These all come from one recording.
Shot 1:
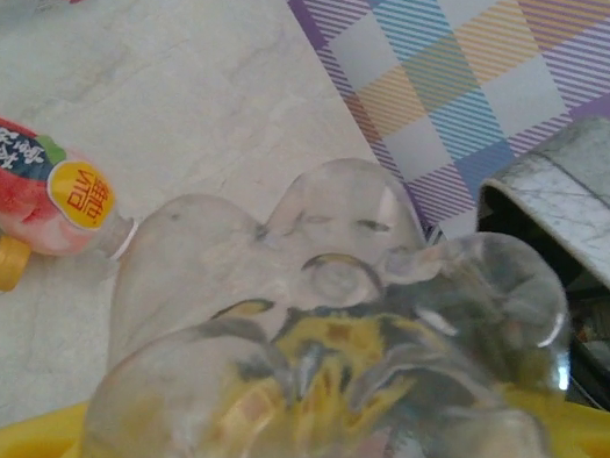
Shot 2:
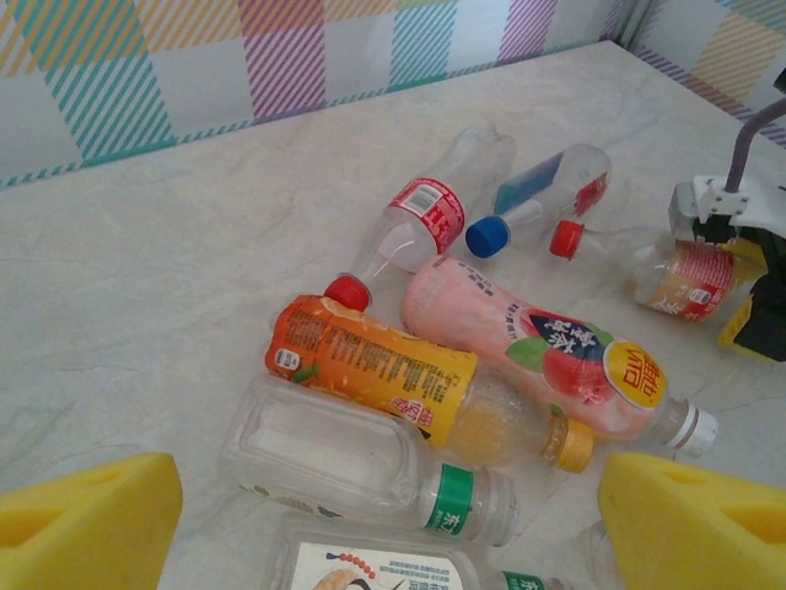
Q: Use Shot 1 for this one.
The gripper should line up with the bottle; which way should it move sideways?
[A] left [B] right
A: [A] left
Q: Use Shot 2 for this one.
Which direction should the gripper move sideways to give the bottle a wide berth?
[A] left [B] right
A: [A] left
